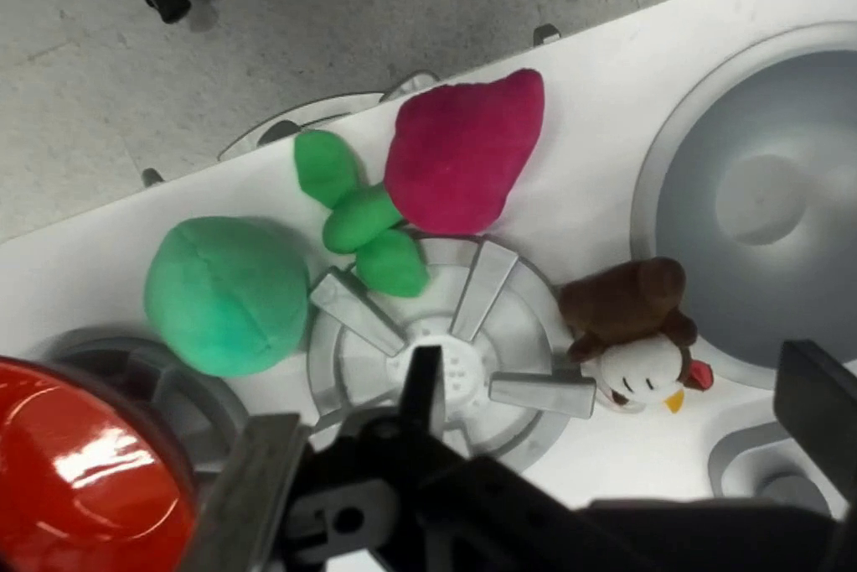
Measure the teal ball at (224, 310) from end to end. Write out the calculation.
Physical span ≈ 6.6 cm
Edges: (218, 376), (234, 217)
Span in pixels = √((234 - 218)² + (376 - 217)²) = 160 px
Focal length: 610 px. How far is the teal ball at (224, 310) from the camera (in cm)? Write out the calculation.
Depth = focal length × physical span / span in pixels = 610 × 6.6 / 160 = 25.2 cm
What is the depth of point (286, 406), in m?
0.32
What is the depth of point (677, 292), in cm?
25.2
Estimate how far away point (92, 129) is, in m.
0.75
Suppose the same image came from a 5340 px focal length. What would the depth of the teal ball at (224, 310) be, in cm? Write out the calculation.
Depth = focal length × physical span / span in pixels = 5340 × 6.6 / 160 = 220.3 cm
